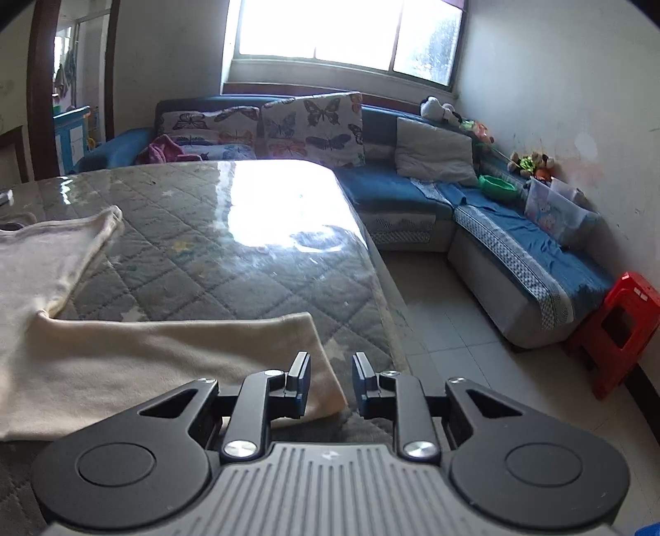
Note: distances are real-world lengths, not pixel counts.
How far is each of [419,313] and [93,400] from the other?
1.28 metres

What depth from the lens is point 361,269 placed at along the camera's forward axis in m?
0.31

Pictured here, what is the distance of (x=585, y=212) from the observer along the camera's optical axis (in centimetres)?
115.8

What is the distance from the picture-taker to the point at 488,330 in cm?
127.1

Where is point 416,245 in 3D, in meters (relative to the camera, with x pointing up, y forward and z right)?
(0.210, 1.578, 0.458)

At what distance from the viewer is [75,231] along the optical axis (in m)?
0.29

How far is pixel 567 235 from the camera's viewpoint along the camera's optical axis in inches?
50.11

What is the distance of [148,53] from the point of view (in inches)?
50.65

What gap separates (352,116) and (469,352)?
1.47 metres

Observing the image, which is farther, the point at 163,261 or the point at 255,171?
the point at 255,171

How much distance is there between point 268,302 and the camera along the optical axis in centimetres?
25.2

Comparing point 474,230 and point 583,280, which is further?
point 474,230

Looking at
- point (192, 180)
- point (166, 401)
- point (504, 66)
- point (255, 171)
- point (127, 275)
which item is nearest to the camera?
point (166, 401)

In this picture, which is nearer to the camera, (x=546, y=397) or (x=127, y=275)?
(x=127, y=275)

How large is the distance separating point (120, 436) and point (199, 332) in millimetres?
157

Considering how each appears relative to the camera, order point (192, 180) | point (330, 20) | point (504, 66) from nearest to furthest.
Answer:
point (192, 180), point (504, 66), point (330, 20)

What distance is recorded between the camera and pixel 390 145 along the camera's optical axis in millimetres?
1889

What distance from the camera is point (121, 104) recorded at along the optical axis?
4.708 feet

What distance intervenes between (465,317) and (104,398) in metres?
1.41

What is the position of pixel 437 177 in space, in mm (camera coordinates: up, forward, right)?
(681, 1789, 680)

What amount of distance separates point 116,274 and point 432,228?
1.51m

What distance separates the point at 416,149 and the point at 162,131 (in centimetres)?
160.4

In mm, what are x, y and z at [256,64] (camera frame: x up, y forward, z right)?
(1809, 1990, -604)
